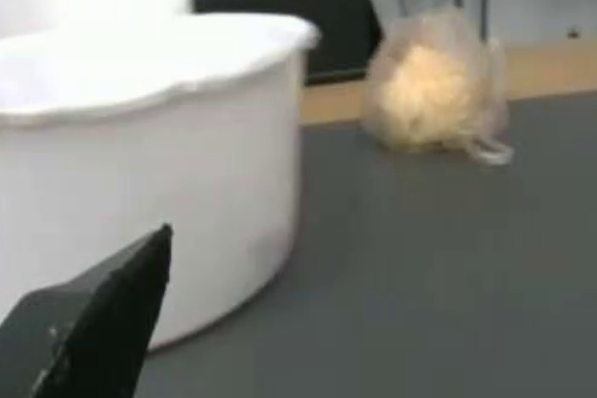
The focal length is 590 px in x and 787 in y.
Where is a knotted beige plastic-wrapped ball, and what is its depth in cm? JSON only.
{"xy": [434, 76], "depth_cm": 44.9}
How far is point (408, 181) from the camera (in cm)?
42.0
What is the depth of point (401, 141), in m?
0.46
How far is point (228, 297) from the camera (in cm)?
29.0
